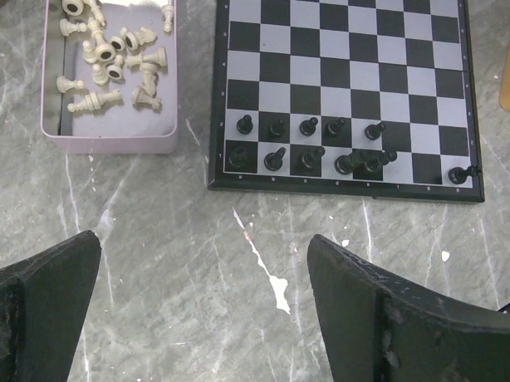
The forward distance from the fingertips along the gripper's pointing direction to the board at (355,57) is 10.6 inches.
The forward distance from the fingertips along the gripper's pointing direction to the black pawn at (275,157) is 6.3 inches.
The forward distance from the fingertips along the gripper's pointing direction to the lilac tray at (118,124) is 7.8 inches.
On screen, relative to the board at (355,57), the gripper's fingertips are lower.
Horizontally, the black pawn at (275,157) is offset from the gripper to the right.
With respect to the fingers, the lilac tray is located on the left.
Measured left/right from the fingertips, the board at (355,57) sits 5.9 inches right.
